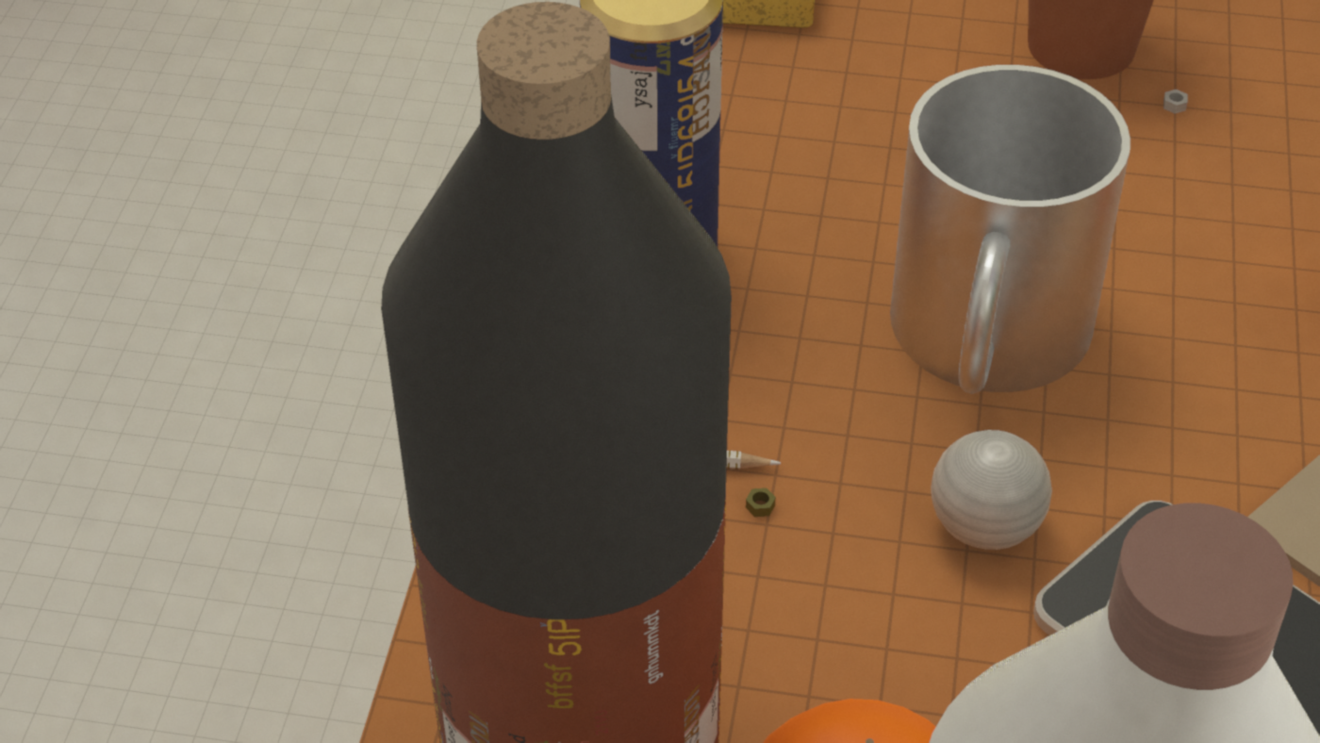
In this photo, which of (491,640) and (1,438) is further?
(1,438)

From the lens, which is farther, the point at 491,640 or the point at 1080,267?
the point at 1080,267

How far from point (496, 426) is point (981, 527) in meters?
0.288

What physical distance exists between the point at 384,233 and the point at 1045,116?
1.163m

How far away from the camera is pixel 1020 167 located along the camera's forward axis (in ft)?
2.803

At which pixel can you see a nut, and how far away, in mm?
[1175, 101], 958 mm

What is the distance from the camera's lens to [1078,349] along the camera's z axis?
0.838 m

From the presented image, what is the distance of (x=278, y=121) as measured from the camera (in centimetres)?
203.5

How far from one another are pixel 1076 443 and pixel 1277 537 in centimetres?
8.2

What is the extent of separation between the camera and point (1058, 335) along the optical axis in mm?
821

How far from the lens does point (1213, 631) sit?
1.219ft

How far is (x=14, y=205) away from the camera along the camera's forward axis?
1954 millimetres

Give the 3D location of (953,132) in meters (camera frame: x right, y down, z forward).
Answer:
(0.114, -0.093, 0.837)

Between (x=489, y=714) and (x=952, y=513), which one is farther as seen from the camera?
(x=952, y=513)

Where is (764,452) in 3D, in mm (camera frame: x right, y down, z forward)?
(39, 30, 816)

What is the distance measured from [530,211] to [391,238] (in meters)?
1.443

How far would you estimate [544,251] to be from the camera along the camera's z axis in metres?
0.499

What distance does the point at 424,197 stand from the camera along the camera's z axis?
1959 millimetres
